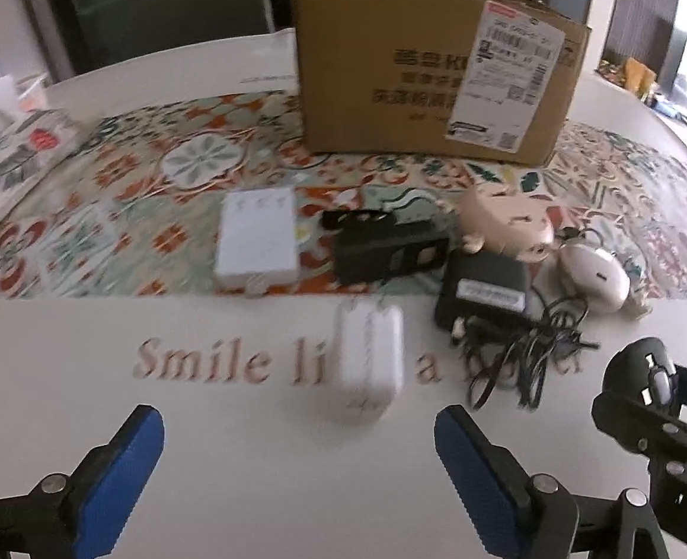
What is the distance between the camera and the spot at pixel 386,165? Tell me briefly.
Close to 29.4 cm.
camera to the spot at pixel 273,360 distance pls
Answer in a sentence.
Its depth is about 19.2 cm.
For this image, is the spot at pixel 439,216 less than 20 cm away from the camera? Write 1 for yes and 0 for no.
0
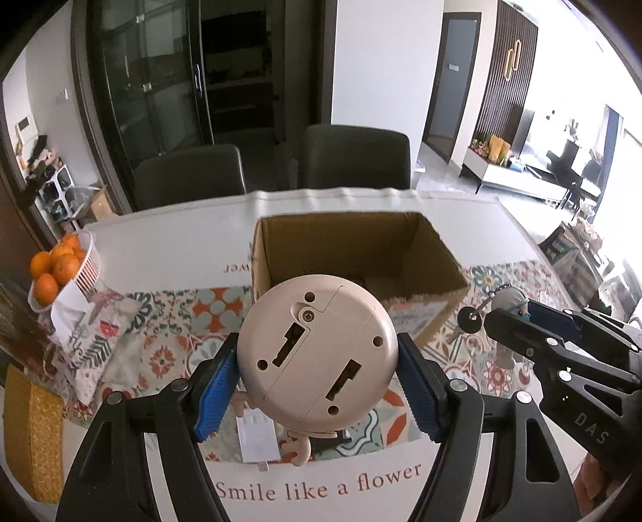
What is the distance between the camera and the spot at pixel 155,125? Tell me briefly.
Close to 110.7 cm.
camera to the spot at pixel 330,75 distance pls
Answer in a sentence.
Its depth is about 98.5 cm.
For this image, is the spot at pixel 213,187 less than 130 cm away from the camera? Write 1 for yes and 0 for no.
1
